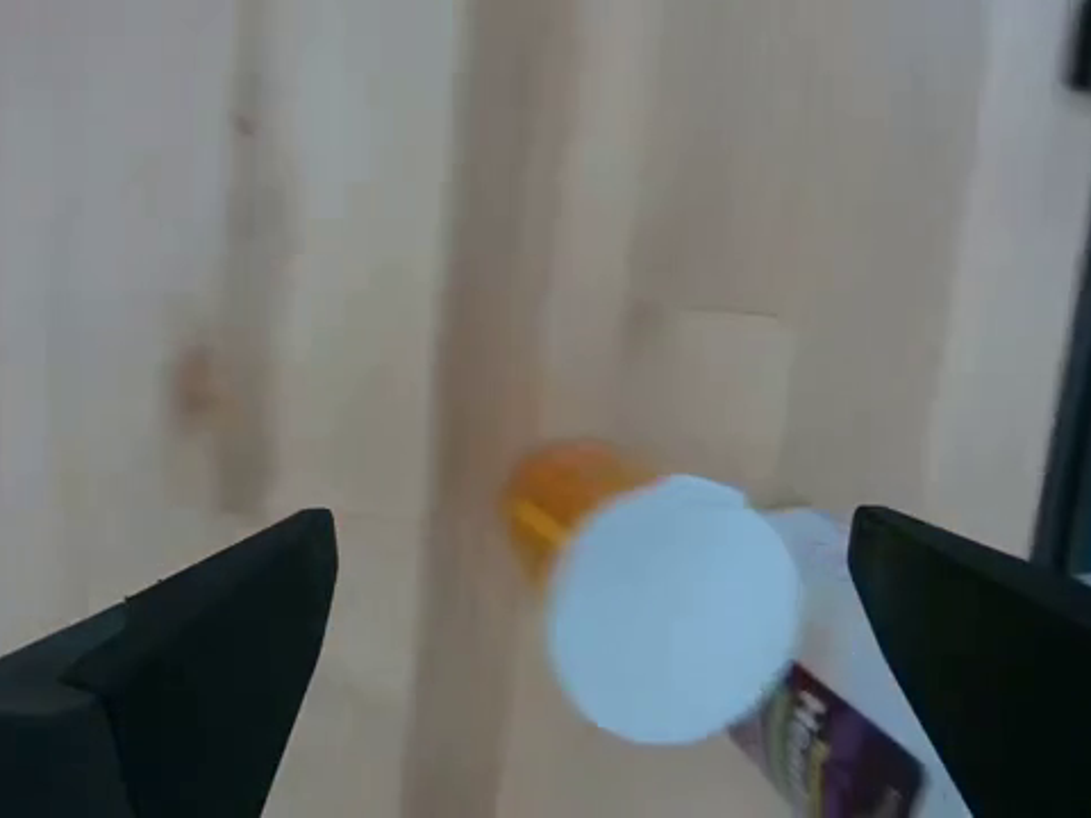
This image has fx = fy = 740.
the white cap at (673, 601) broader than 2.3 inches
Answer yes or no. No
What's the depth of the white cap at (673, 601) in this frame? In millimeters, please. 125
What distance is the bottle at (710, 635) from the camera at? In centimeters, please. 12.8
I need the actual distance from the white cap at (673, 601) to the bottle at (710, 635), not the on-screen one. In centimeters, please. 1.0
